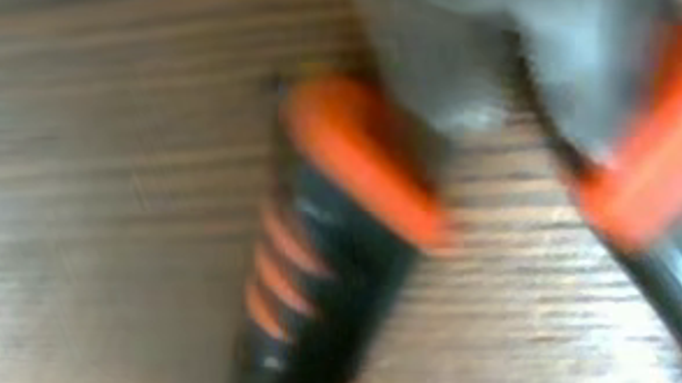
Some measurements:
point (639, 82) to point (42, 298) straight line (cm): 7.6
point (386, 161) depth estimate (cm): 8.0
depth of point (615, 323) (cm): 9.0
point (26, 177) distance to camera (cm): 8.9
depth reading for point (639, 82) (cm): 7.3
point (42, 298) vs point (390, 3) nearer: point (390, 3)
depth of point (550, 212) (cm): 8.4
